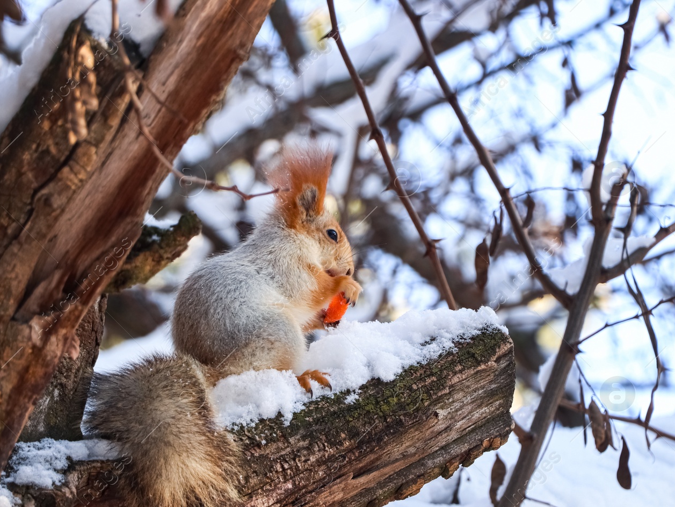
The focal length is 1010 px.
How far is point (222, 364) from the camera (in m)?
0.826
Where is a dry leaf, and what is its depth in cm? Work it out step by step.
Location: (624, 467)
Edge pixels: (622, 436), (625, 490)
Size in the image = √((625 − 622)² + (490 − 436)²) = 54 px
Actual size ≈ 4.4 cm
Depth = focal length × actual size ÷ size in the image = 1010 × 4.4 ÷ 54 = 82.3 cm
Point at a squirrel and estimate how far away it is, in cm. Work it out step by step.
Location: (226, 342)
Edge pixels: (130, 500), (329, 153)
Size in the image = √((329 − 130)² + (500 − 153)²) = 400 px
Actual size ≈ 33.0 cm
Depth = focal length × actual size ÷ size in the image = 1010 × 33.0 ÷ 400 = 83.3 cm
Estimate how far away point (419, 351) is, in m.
0.784
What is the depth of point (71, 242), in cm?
59.5
